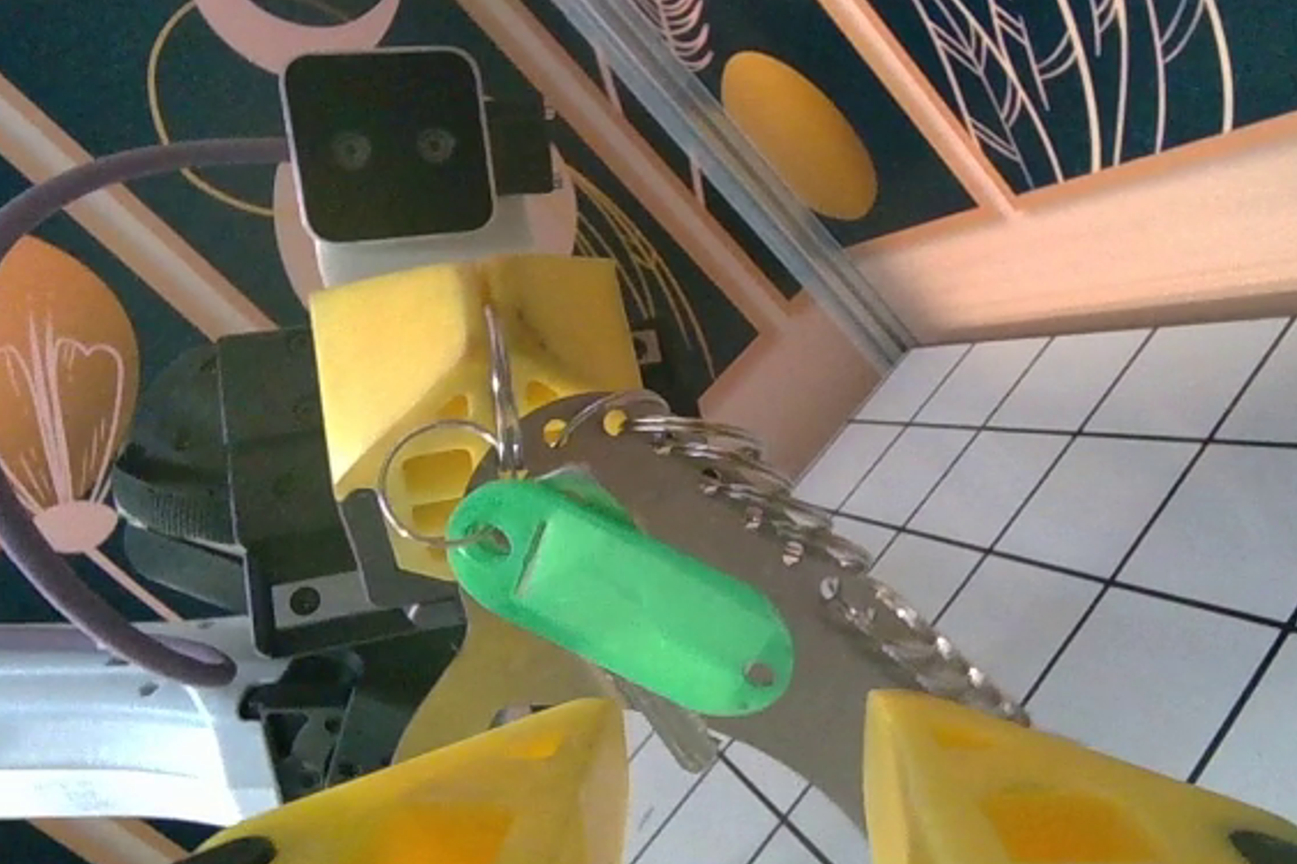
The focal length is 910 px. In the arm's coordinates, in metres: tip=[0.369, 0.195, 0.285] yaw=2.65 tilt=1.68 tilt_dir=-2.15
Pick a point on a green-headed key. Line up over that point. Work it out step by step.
Green-headed key: pixel (623, 593)
Going straight down, the gripper lands: below the image
Gap right in the image ~ -0.012 m
Gap up in the image ~ 0.029 m
Image right, in the arm's axes = (cos(yaw), sin(yaw)) = (cos(2.65), sin(2.65)) = (-0.882, 0.472)
Image up, in the arm's axes = (-sin(yaw), cos(yaw)) = (-0.472, -0.882)
Move = gap right * image right + gap up * image up = -0.012 * (-0.882, 0.472) + 0.029 * (-0.472, -0.882) = (-0.003, -0.031) m
New position = tip + move = (0.369, 0.195) + (-0.003, -0.031) = (0.366, 0.164) m
Distance to move = sqrt((-0.003)**2 + (-0.031)**2) = 0.031 m
Already lined up (within 0.02 m)? 0.031 >= 0.02, so no
